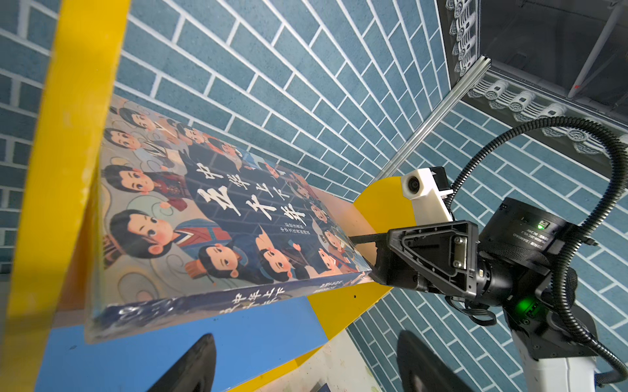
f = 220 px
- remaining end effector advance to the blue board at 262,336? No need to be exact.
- Roughly 0.23 metres.
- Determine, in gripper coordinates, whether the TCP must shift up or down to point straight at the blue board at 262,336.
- Down.
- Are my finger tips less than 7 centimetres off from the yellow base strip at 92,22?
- No.
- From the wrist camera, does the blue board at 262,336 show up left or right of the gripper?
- Left.
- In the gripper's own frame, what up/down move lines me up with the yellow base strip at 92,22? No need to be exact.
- Up by 0.10 metres.
